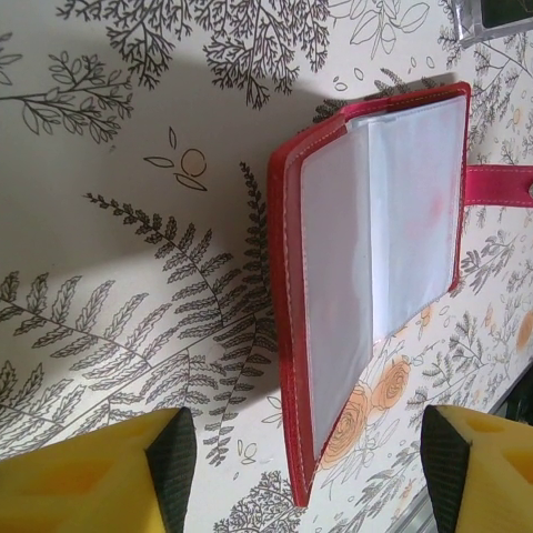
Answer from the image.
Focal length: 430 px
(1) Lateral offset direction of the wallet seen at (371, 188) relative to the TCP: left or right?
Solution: Hmm, right.
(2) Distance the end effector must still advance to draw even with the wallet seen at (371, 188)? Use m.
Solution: Roughly 0.081 metres ahead of the tips.
